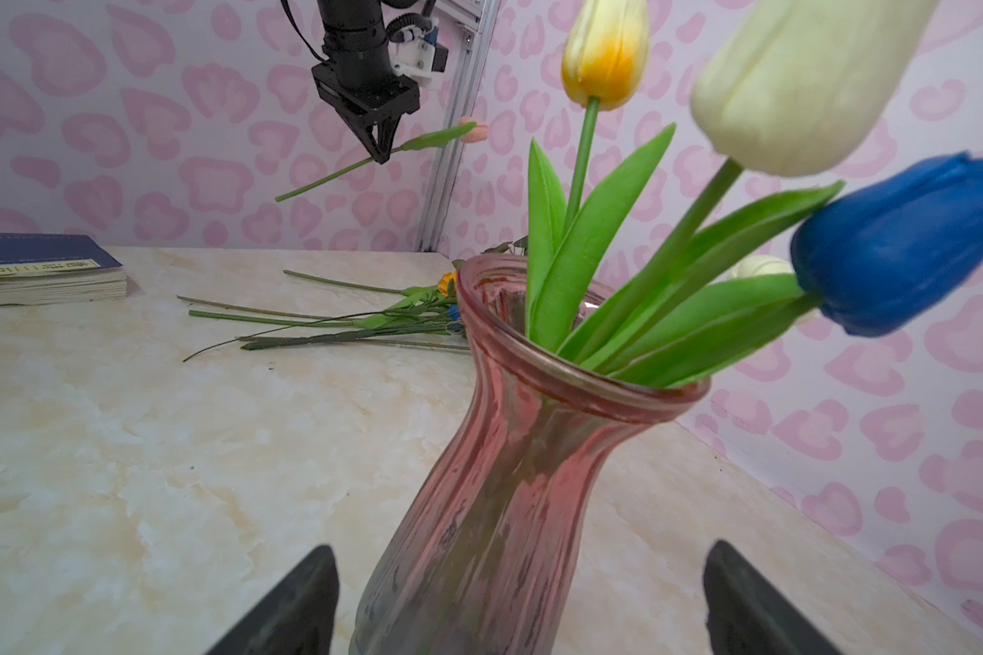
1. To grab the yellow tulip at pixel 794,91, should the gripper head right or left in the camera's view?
Right
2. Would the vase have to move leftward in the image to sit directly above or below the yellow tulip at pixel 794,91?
No
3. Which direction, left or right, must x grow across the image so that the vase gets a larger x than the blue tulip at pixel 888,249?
Left
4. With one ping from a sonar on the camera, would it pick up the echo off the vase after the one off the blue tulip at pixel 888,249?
Yes
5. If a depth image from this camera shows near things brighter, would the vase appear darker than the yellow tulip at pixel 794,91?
Yes
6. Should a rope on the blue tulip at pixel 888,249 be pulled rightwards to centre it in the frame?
No
